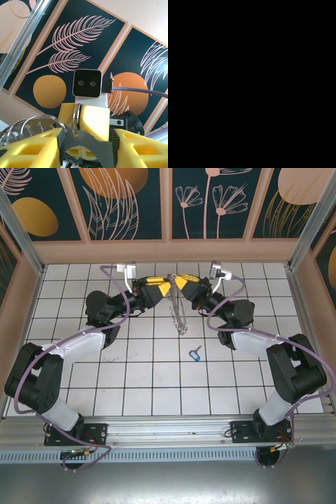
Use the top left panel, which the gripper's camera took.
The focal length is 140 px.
Q1. How far is the flat dark-grey plate @ 90,143 from where the picture was taken? I need it in cm.
A1. approximately 11.5 centimeters

Q2. How far is pixel 113,103 from where the picture was taken? I need it in cm.
A2. approximately 70.5 centimeters

Q3. How far is pixel 54,102 from where the picture was taken? I need it in cm.
A3. approximately 72.9 centimeters

Q4. How far is pixel 47,112 from where the picture was taken? I need it in cm.
A4. approximately 73.3 centimeters

Q5. How far is pixel 63,74 from where the picture was taken? I need it in cm.
A5. approximately 72.0 centimeters

Q6. How far is pixel 129,125 from where the picture was taken? I need it in cm.
A6. approximately 24.4 centimeters

Q7. How far away does pixel 163,35 sit from the point where this was shot? I need it in cm.
A7. approximately 66.9 centimeters

Q8. Estimate the camera's range to pixel 99,33. I need it in cm.
A8. approximately 69.6 centimeters

